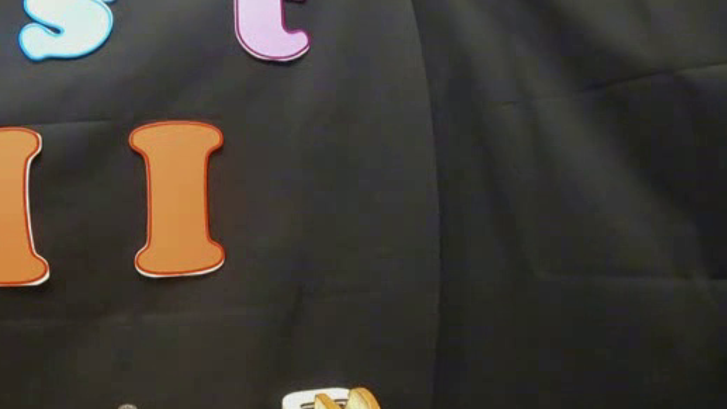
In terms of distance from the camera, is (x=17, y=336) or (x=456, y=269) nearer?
(x=17, y=336)

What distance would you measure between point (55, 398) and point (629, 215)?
107.7 cm

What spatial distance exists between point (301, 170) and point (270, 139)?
0.091m

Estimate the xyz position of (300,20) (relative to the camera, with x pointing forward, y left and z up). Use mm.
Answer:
(897, 114, 454)

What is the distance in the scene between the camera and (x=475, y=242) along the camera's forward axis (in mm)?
924

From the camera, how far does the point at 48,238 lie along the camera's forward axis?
62.5 cm

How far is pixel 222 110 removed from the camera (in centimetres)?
79.7

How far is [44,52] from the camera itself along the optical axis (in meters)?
0.631

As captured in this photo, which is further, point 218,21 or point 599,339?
point 218,21

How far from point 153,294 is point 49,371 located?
10.46 inches

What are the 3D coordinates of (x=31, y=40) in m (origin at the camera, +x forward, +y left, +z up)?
(0.617, 0.586, 0.373)

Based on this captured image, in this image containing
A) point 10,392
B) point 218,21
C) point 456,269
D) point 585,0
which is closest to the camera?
point 10,392

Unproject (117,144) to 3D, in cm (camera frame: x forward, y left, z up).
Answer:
(69.9, 42.5, 12.9)

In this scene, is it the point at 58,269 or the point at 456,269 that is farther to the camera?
the point at 456,269

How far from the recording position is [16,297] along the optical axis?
23.14 inches

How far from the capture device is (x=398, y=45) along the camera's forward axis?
3.277ft

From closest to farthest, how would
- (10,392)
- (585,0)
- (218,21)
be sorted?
(10,392), (585,0), (218,21)

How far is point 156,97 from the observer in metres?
0.736

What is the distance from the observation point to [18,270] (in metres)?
0.591

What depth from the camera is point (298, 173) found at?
86.8cm

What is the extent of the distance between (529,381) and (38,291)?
0.930 metres

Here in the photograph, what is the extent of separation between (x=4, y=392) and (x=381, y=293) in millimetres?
796

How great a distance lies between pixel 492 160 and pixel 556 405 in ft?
1.811
